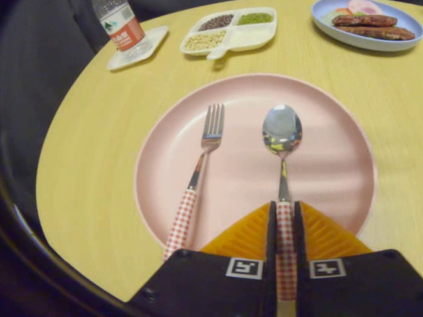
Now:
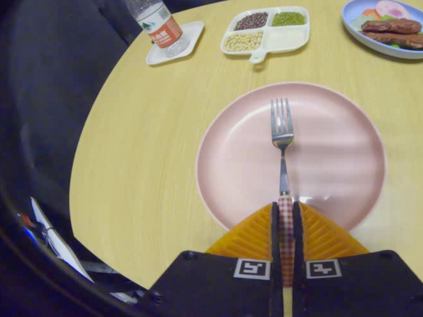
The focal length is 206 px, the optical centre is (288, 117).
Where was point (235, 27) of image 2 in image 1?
[199, 29]
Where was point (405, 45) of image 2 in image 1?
[381, 36]
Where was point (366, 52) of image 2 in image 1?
[338, 47]
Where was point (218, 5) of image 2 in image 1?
[187, 12]
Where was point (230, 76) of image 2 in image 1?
[187, 77]
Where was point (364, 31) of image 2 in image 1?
[336, 25]
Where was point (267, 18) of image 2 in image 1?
[232, 19]
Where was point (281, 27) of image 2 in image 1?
[246, 25]
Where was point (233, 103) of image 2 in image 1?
[185, 99]
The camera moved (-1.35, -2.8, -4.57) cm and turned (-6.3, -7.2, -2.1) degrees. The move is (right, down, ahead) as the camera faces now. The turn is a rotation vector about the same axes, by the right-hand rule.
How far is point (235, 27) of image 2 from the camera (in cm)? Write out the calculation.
In image 1: (199, 29)
Lens distortion: too large to triangulate
Depth by eye ≈ 38.1 cm
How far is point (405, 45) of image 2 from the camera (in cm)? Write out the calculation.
In image 1: (381, 36)
Lens distortion: too large to triangulate
Depth by eye ≈ 28.3 cm
